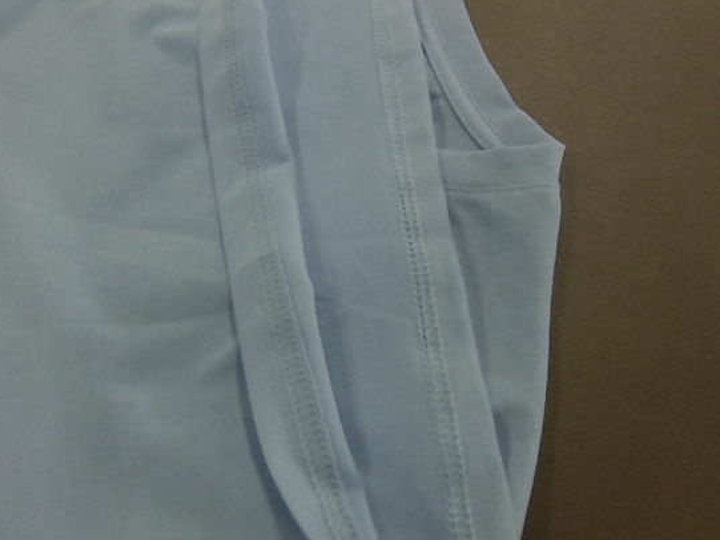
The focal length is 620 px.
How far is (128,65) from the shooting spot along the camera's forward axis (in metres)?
0.27

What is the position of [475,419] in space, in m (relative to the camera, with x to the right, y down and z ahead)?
(0.037, 0.048, 0.201)

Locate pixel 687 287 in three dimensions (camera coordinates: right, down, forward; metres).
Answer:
(0.114, 0.006, 0.218)

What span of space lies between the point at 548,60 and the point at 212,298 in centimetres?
17.1

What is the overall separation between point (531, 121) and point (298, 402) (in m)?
0.14

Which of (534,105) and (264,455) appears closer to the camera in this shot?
(264,455)

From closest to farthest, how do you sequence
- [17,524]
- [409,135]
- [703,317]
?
1. [17,524]
2. [703,317]
3. [409,135]

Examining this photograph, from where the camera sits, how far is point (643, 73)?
0.843ft

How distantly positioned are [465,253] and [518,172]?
0.134 ft

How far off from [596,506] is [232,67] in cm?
21.6

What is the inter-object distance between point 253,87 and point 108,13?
87 mm

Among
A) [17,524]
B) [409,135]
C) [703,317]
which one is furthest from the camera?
[409,135]

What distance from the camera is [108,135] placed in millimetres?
253

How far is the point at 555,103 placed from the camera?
9.95 inches

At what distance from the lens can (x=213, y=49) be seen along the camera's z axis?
0.27 m

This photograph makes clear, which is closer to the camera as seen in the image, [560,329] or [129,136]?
[560,329]

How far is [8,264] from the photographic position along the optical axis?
230 millimetres

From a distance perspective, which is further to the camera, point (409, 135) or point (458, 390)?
point (409, 135)

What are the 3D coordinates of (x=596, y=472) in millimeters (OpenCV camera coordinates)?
(73, 63, 194)

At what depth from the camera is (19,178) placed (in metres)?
0.24

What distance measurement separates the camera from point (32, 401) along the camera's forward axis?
20.8 cm

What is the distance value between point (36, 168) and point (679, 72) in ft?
0.88

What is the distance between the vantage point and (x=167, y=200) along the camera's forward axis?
23.9 cm
